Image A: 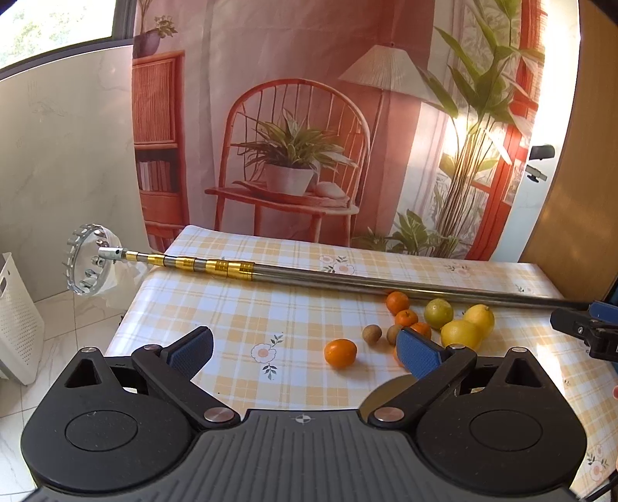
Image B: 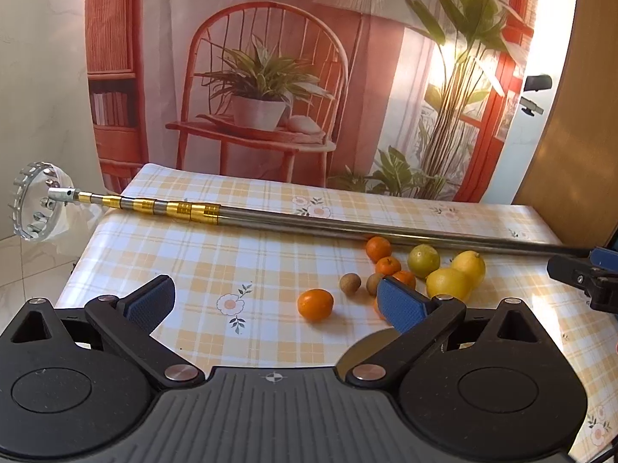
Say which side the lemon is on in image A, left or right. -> right
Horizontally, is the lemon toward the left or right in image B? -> right
